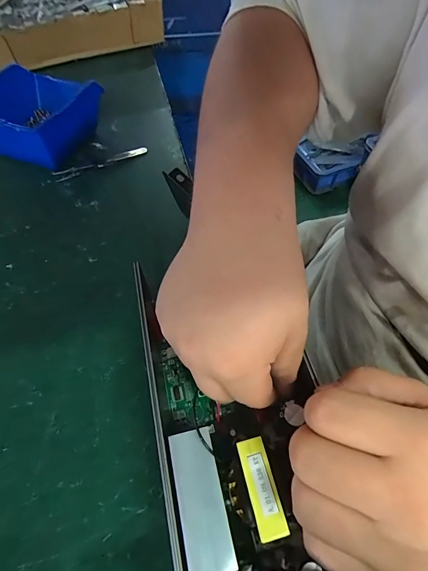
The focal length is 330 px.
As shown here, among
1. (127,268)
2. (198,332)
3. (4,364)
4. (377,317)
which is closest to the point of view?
(198,332)

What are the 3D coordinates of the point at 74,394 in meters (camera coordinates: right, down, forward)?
(-0.110, 0.086, 0.257)

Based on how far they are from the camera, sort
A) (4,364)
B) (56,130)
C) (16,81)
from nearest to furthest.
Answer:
(4,364), (56,130), (16,81)

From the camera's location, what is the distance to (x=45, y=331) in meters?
0.287

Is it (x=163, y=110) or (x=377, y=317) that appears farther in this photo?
(x=163, y=110)

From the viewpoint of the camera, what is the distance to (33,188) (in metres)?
0.386

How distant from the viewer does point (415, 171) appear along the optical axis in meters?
0.192

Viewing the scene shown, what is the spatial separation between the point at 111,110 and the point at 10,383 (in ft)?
1.343

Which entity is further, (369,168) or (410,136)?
(369,168)

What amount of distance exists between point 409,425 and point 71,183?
39.7 centimetres

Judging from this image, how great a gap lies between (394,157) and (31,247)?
0.333 metres

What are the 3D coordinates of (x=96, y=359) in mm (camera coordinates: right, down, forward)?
(-98, 62, 272)

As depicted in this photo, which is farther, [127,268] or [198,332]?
[127,268]

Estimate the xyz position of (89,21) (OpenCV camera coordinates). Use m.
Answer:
(-0.192, -0.405, 0.500)

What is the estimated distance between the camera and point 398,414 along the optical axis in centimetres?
13.7

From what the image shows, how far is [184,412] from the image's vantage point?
23.8 cm

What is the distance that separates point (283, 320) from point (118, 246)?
8.87 inches

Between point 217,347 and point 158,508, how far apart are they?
13.5 cm

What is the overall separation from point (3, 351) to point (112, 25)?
1.724 ft

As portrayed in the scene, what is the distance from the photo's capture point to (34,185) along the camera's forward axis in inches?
15.29

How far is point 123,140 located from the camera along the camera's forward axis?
0.437 meters

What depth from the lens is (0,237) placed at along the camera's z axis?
347 millimetres

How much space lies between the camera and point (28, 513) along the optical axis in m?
0.216
